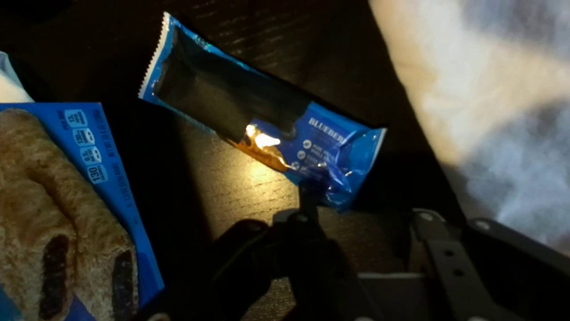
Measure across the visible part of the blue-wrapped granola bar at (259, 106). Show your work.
Real size ≈ 4.2 cm
Edges: (237, 148), (274, 78)
Apparent size = √((274 − 237)² + (148 − 78)²) = 79 px
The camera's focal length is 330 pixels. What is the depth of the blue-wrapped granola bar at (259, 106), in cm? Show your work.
Distance from the camera = focal length × real size ÷ apparent size = 330 × 4.2 ÷ 79 = 17.5 cm
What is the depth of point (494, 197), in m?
0.147
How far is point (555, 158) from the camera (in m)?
0.140
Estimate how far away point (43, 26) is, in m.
0.211
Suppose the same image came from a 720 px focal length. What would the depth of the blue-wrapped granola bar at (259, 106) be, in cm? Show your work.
Distance from the camera = focal length × real size ÷ apparent size = 720 × 4.2 ÷ 79 = 38.3 cm
